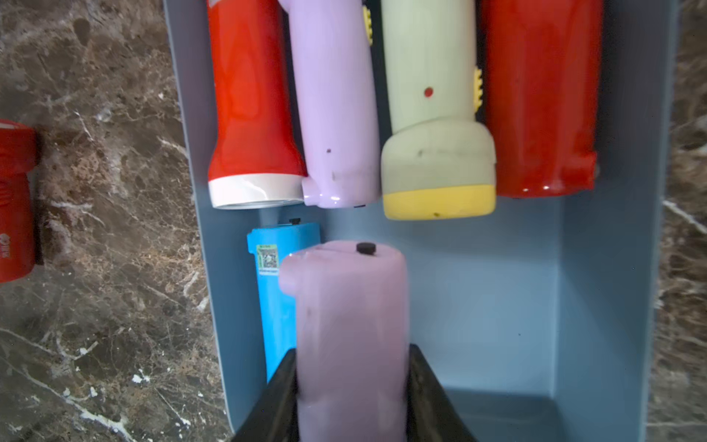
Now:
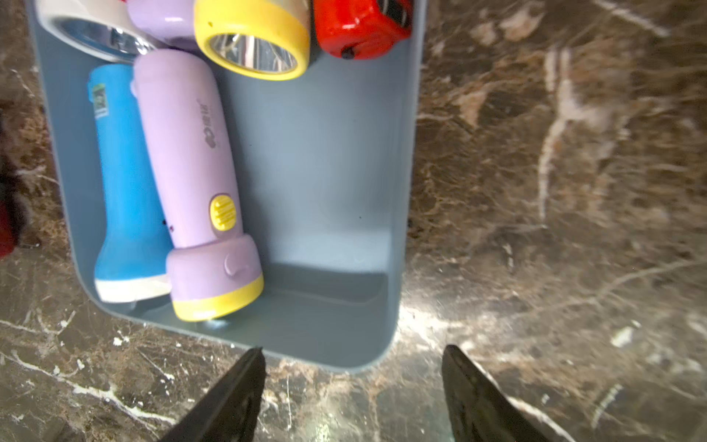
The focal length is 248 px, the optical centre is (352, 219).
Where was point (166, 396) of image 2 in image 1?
[178, 439]
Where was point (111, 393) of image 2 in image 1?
[120, 425]
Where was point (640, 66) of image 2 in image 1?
[681, 252]
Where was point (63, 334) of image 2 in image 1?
[81, 361]
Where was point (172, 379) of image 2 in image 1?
[188, 425]
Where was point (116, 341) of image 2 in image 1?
[135, 379]
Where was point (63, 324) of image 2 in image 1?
[82, 351]
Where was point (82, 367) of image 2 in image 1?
[94, 395]
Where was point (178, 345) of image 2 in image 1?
[200, 395]
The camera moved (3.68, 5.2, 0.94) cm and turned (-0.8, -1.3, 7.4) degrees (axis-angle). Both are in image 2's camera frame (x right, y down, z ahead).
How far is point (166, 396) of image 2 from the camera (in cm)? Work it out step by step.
Same point in image 1: (178, 439)
Lens distortion: small, but non-square pixels can throw off triangulation
Depth by eye ≈ 21.2 cm
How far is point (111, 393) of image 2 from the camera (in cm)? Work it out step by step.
Same point in image 1: (120, 425)
Lens distortion: small, but non-square pixels can throw off triangulation
Depth by eye ≈ 23.0 cm
